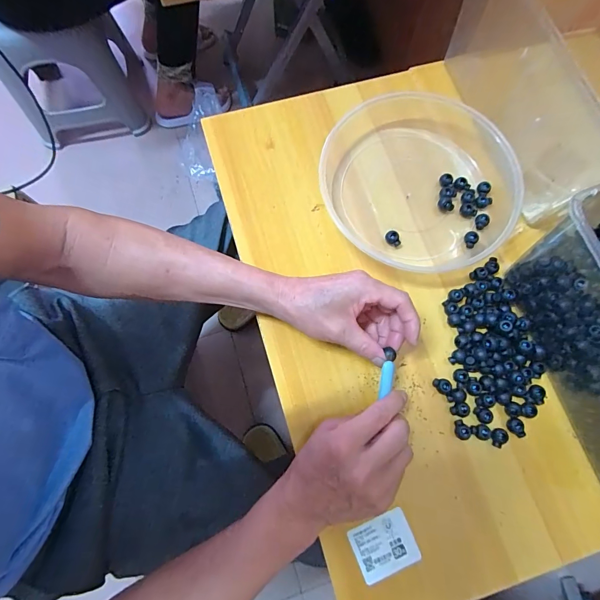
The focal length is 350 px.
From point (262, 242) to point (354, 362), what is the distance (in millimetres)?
179

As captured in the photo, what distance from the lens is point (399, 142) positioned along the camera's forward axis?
45.3cm

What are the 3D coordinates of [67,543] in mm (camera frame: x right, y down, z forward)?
(-266, 278, 397)

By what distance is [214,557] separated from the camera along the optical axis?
12.07 inches

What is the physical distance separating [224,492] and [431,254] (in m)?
0.40

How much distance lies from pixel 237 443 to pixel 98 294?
0.27m

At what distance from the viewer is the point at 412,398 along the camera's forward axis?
1.229ft

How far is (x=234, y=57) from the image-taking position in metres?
1.10

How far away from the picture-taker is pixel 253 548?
0.30m

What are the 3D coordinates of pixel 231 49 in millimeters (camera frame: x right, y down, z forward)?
(-215, -789, 1096)

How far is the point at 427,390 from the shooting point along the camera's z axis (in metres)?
0.38

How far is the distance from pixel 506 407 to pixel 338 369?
0.18 metres

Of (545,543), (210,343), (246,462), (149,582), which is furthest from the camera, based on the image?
(210,343)

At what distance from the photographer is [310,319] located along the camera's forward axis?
332mm

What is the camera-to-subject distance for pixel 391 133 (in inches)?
18.03

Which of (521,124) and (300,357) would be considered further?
(521,124)

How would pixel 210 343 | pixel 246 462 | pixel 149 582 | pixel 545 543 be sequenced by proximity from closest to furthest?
pixel 149 582 → pixel 545 543 → pixel 246 462 → pixel 210 343

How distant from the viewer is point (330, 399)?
14.60 inches

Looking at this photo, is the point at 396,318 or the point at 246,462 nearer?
the point at 396,318

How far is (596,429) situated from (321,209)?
368 millimetres

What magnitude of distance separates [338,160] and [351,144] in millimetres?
29

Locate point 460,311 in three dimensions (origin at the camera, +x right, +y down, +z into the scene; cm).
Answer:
(17.8, 1.3, 38.6)

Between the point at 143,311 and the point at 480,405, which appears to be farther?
the point at 143,311
